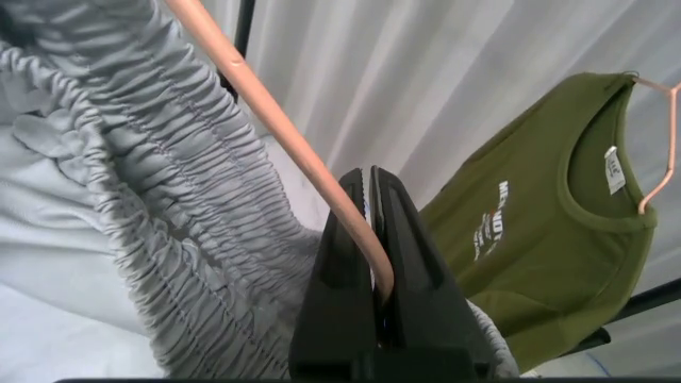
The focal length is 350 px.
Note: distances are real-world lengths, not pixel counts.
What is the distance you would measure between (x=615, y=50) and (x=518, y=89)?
0.724ft

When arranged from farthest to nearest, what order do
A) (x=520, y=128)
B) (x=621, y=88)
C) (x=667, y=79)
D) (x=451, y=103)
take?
(x=451, y=103)
(x=667, y=79)
(x=520, y=128)
(x=621, y=88)

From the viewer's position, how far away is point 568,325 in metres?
0.353

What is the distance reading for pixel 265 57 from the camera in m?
1.263

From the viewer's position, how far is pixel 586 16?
762mm

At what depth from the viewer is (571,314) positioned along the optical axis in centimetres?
35.4

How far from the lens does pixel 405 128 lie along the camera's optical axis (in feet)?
3.940

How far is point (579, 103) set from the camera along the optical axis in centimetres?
40.1

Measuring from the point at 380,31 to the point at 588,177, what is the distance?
2.734ft

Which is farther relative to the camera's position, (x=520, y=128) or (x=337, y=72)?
(x=337, y=72)

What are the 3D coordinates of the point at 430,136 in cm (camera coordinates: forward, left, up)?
(115.2, -30.9, 18.2)

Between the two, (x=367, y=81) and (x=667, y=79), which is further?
(x=367, y=81)

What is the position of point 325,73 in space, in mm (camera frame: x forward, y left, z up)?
(1218, 46, 415)

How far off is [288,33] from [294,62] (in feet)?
0.362

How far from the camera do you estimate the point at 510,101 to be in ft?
3.190

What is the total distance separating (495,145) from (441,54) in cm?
58.3

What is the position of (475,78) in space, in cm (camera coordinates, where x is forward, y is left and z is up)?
(97.5, -39.0, 32.1)

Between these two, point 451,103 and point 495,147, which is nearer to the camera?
point 495,147

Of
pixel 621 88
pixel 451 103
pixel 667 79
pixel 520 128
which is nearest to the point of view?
pixel 621 88

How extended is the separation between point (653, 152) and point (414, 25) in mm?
696

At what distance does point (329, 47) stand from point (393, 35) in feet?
0.795

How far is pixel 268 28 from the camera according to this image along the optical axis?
3.873 feet

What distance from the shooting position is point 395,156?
50.30 inches
